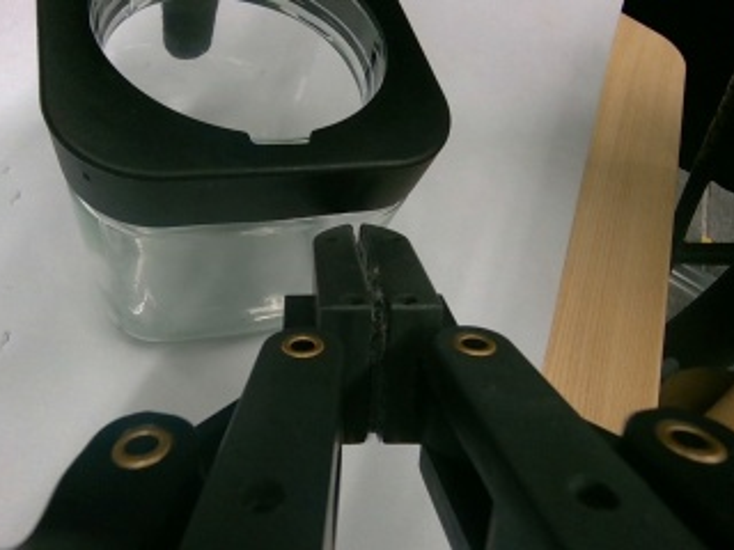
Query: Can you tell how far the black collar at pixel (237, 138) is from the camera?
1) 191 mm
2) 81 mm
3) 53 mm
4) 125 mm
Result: 2) 81 mm
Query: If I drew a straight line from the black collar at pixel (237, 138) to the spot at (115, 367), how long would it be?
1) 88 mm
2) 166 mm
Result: 1) 88 mm
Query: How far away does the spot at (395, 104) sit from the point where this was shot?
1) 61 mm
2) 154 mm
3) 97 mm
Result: 3) 97 mm
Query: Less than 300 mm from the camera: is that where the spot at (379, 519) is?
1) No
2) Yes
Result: 2) Yes
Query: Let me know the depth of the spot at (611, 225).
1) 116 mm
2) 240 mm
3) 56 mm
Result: 2) 240 mm
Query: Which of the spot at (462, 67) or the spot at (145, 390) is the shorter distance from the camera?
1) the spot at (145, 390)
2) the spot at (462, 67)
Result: 1) the spot at (145, 390)
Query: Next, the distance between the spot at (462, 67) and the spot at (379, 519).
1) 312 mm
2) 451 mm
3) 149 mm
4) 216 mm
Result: 4) 216 mm
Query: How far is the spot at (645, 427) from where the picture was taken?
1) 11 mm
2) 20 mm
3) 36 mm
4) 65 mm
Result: 4) 65 mm
